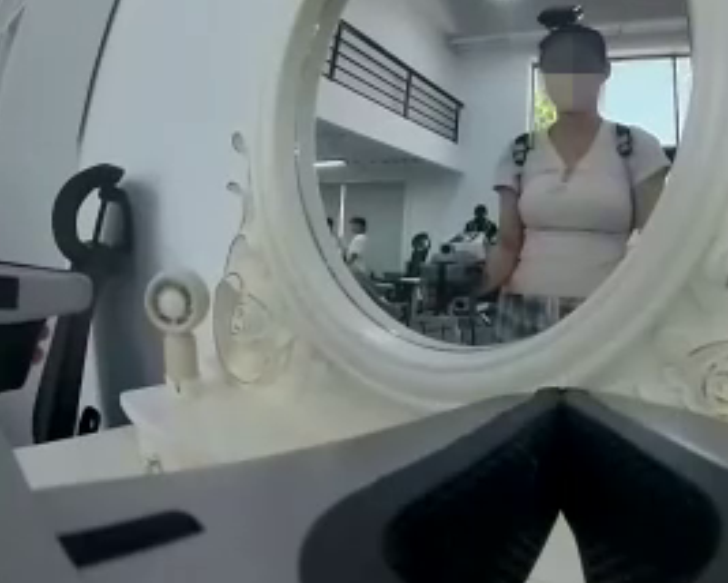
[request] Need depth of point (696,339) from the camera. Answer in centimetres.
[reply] 23 centimetres
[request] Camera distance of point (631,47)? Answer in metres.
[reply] 0.27 metres
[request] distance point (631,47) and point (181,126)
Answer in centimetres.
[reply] 68 centimetres
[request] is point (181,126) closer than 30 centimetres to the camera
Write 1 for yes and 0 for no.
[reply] 0
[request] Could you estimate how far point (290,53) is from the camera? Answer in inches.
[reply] 19 inches
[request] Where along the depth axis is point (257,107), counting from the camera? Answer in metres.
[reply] 0.53 metres
